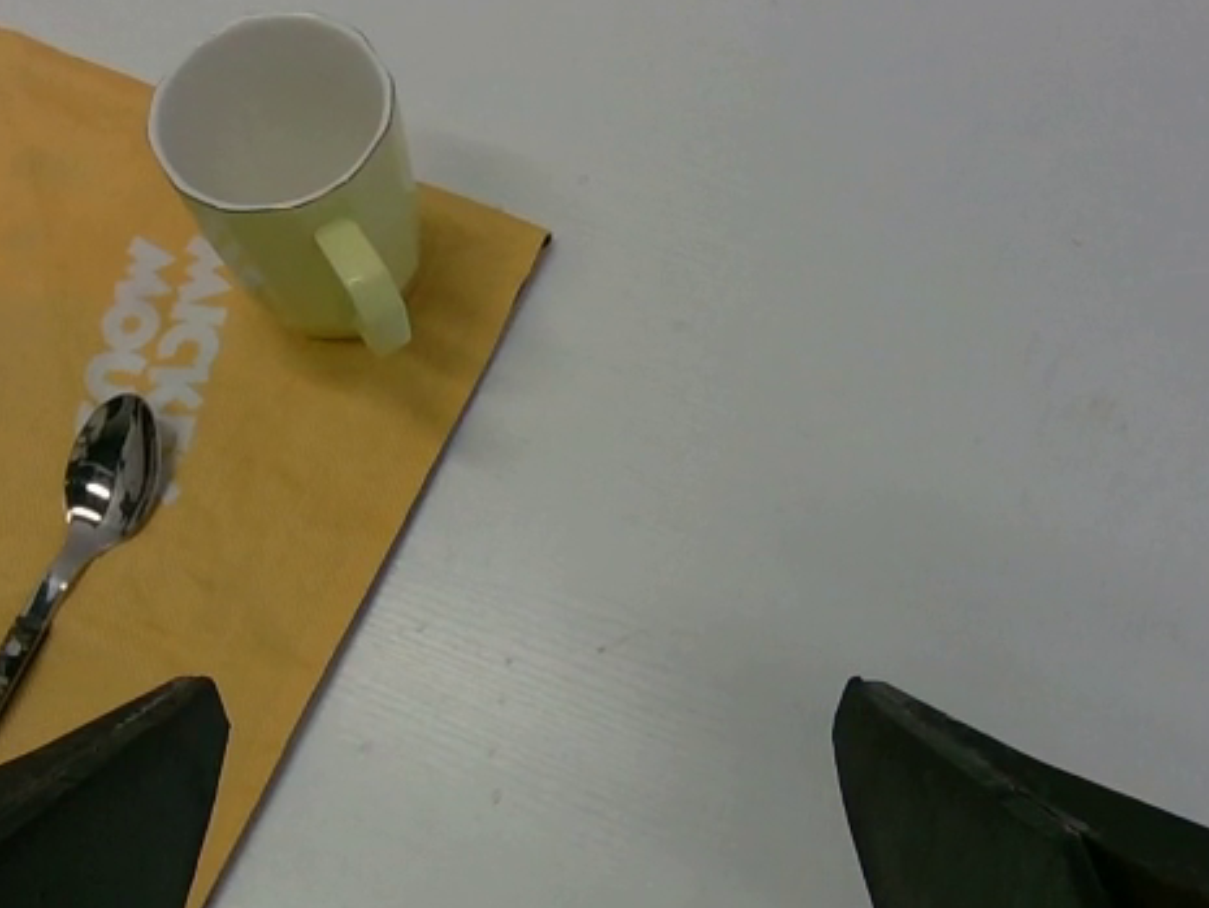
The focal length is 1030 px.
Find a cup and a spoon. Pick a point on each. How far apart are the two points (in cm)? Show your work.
Cup: pixel (284, 167), depth ≈ 35.3 cm
Spoon: pixel (63, 571), depth ≈ 40.9 cm
Offset in the image plane ≈ 17.3 cm
Depth offset = 40.9 - 35.3 = 5.6 cm
Straight-line distance = √(offset in the image plane² + depth offset²) = √(17.3² + 5.6²) = 18.2 cm
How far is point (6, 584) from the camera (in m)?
0.41
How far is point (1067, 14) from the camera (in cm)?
46.3
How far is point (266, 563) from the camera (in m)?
0.41
